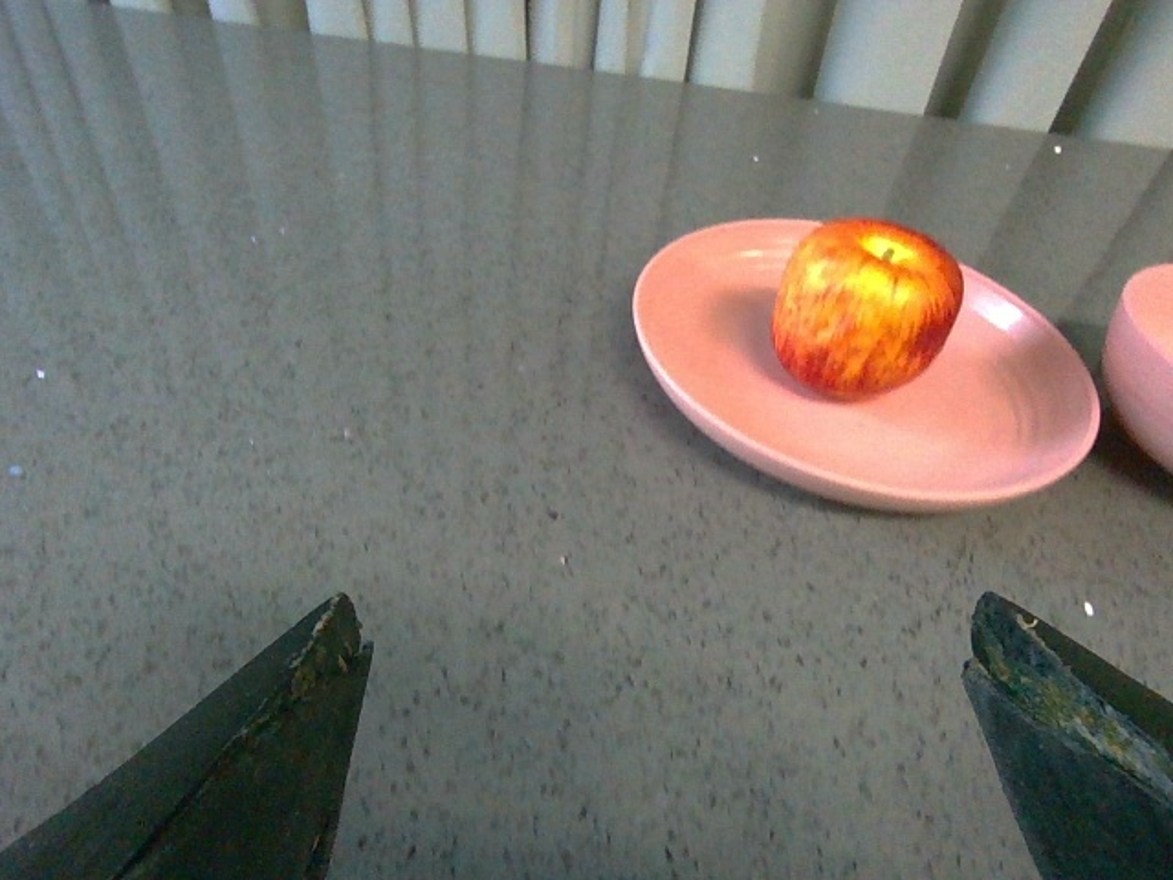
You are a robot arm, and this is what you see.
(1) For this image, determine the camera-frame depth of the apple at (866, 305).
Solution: 27 centimetres
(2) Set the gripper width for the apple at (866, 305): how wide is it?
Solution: 7 centimetres
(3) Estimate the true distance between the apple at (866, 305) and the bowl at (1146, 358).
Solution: 11 centimetres
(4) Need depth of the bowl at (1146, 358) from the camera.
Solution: 28 centimetres
